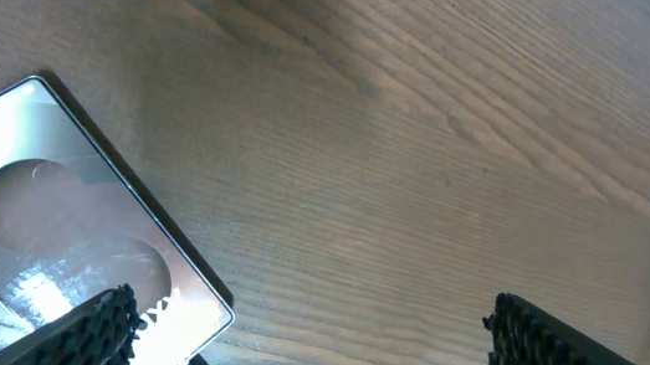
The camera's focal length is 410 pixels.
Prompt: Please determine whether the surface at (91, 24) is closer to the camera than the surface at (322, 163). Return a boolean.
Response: True

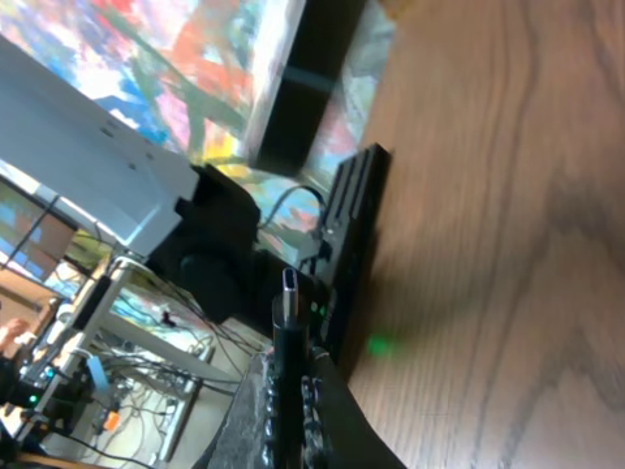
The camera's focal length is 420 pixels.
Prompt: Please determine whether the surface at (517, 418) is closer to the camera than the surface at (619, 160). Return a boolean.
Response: True

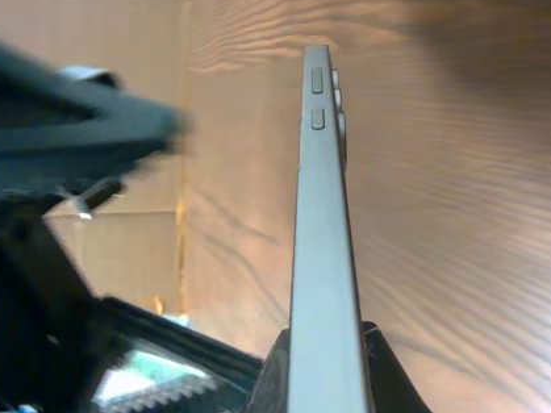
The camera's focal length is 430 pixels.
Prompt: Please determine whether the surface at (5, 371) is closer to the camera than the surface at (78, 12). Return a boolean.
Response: True

